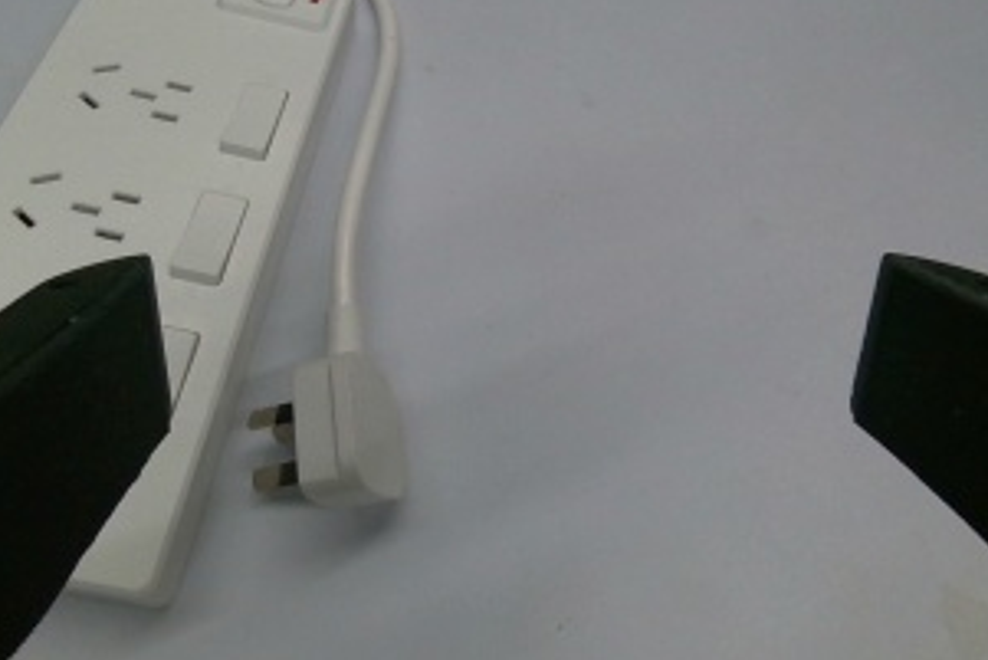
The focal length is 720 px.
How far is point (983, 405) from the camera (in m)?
0.08
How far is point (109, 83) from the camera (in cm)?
21.8
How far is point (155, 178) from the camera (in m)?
0.20
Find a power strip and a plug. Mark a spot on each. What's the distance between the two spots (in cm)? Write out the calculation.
Power strip: at (146, 159), depth ≈ 20.7 cm
Plug: at (339, 421), depth ≈ 17.1 cm
Offset in the image plane ≈ 9.3 cm
Depth offset = 20.7 − 17.1 = 3.6 cm
Straight-line distance = √(offset in the image plane² + depth offset²) = √(9.3² + 3.6²) = 10.0 cm
